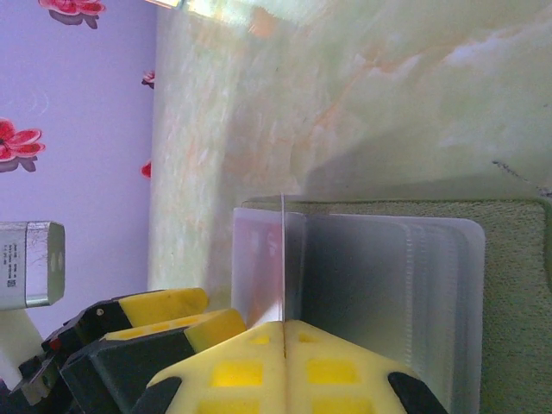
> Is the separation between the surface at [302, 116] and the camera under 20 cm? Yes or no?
Yes
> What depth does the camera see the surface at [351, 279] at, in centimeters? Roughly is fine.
Roughly 11 cm
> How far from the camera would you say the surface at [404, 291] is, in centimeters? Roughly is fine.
Roughly 9 cm
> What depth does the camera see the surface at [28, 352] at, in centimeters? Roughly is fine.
Roughly 17 cm
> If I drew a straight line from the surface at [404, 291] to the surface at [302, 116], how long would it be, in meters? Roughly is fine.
Roughly 0.09 m
